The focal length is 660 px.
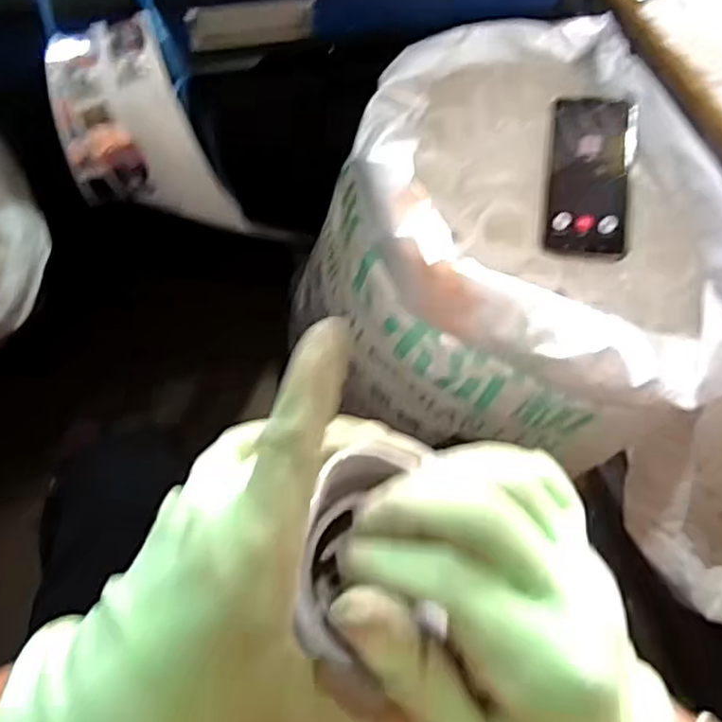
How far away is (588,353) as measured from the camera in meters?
0.52

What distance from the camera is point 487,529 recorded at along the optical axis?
0.22 meters

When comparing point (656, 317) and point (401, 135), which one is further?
point (656, 317)

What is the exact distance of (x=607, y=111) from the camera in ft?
2.02

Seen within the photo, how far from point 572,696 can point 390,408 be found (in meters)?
0.50

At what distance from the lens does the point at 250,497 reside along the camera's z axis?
0.24 metres

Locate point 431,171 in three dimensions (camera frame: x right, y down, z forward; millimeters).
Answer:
(68, -184, 620)

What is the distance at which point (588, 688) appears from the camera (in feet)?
0.68

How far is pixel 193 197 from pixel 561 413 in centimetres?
35.9

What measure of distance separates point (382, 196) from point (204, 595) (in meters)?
0.35

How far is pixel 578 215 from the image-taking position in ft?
1.99

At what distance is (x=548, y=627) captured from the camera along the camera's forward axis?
0.21 meters

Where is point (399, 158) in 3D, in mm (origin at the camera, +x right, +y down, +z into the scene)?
(31, -159, 501)

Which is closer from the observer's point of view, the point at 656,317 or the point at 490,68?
the point at 490,68

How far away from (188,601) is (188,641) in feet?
0.04

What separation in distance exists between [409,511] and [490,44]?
50.0cm

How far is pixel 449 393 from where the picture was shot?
0.61 meters

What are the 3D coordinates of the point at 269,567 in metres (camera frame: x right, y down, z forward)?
(-0.030, 0.065, 0.231)

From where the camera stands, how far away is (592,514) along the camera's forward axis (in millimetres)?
1028

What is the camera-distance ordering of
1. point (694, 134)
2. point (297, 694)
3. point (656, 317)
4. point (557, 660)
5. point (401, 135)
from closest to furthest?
1. point (557, 660)
2. point (297, 694)
3. point (401, 135)
4. point (694, 134)
5. point (656, 317)

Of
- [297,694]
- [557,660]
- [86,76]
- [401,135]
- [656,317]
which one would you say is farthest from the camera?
[656,317]

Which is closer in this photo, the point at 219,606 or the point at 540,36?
the point at 219,606

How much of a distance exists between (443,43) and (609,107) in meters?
0.18
